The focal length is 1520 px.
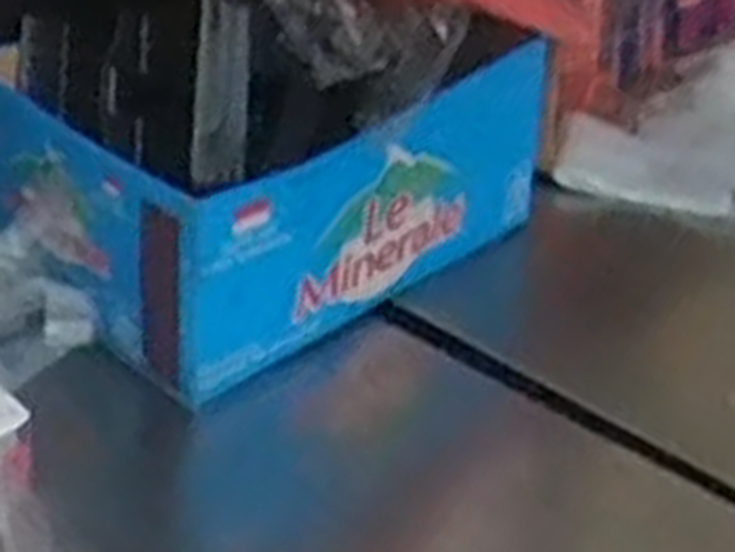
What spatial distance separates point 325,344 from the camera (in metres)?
1.116

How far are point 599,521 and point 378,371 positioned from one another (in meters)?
0.190

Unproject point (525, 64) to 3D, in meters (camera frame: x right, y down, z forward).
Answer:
(0.116, -0.157, 1.129)

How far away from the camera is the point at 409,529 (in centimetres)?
116.3

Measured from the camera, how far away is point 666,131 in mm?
1451

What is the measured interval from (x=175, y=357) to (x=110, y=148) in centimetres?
15.2

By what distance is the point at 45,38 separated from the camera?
1083mm

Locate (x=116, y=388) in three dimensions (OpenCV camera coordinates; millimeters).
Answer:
(-181, 82, 1091)

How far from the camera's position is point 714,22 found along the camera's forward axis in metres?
1.605

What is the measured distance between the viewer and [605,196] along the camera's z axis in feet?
4.389

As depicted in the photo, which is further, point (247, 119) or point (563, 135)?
point (563, 135)

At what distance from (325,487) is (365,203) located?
229 mm

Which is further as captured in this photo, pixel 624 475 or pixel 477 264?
pixel 477 264

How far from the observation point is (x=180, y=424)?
3.619 feet

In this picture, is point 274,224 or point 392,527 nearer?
point 274,224

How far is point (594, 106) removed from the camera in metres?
1.428

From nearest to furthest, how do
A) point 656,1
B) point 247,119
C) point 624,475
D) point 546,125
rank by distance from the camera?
point 247,119 → point 624,475 → point 546,125 → point 656,1

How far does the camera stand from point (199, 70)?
96.7cm

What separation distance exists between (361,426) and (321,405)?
0.035 m

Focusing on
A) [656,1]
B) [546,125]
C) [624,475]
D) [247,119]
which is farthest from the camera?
[656,1]

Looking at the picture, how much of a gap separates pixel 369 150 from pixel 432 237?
0.172 metres

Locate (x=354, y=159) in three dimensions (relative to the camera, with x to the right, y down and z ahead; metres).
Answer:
(-0.009, -0.079, 1.024)

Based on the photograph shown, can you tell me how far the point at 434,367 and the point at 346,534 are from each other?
15.3 centimetres
